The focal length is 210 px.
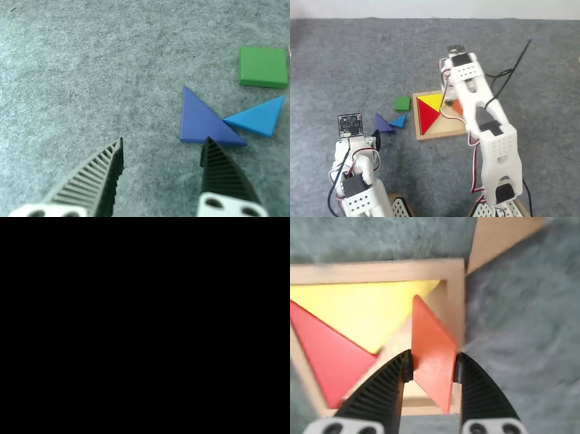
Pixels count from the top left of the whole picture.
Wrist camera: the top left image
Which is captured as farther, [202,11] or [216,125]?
[202,11]

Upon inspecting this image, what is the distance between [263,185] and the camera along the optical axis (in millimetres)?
134

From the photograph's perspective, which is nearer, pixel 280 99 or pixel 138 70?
pixel 280 99

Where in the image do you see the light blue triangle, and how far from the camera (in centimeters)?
(258, 118), 13.4 centimeters

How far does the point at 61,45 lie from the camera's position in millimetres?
205

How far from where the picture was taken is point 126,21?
19.7 cm

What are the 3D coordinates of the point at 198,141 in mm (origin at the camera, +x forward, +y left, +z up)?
(138, -38, -21)

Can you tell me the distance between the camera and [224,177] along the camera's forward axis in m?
0.091

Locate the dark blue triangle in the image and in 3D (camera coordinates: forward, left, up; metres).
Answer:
(199, 122), at (0.140, -0.040, -0.008)

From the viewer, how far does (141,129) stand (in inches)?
6.18

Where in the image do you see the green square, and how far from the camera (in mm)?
(262, 66), 147 mm

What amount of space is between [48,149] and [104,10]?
0.146 meters

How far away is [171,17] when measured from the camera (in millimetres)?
186

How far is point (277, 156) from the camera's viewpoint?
0.448 feet

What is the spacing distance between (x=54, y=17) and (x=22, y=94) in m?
0.093

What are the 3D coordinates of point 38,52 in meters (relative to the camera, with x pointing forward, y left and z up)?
(0.208, 0.104, 0.058)

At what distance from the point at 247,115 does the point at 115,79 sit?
10.5 cm

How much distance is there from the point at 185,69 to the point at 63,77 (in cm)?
11.0

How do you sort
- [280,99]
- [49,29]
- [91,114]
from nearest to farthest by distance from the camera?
[280,99], [91,114], [49,29]

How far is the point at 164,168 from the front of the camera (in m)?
0.146
